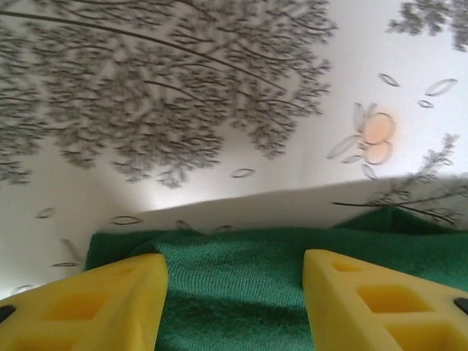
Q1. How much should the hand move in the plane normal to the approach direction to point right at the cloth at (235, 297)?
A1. 0.1 cm right, 0.8 cm down

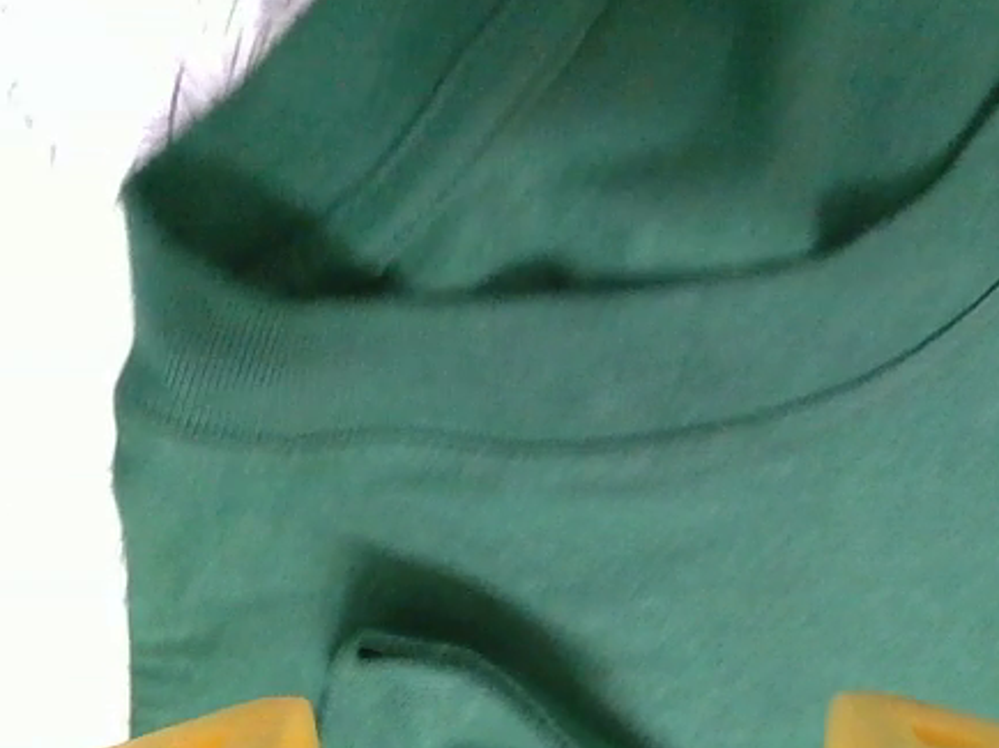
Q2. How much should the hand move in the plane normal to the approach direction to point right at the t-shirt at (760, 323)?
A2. 3.1 cm right, 2.1 cm up

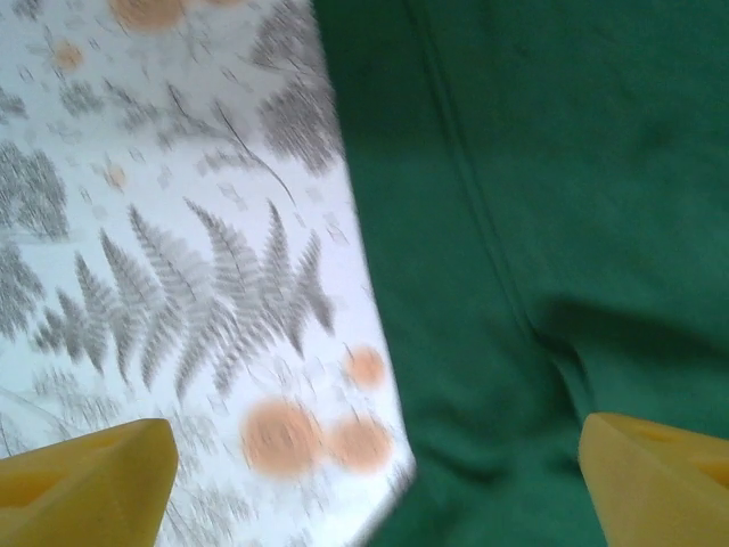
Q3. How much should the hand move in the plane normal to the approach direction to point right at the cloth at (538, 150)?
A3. 8.3 cm right, 3.1 cm up

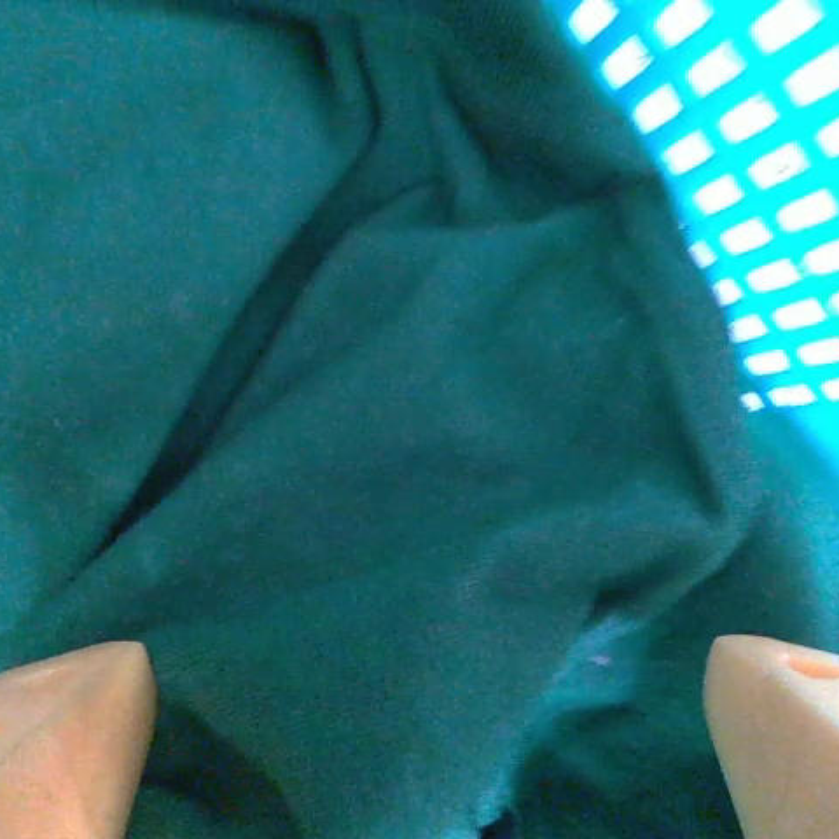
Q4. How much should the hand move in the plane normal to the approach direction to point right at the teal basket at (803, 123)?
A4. 6.4 cm right, 6.7 cm up

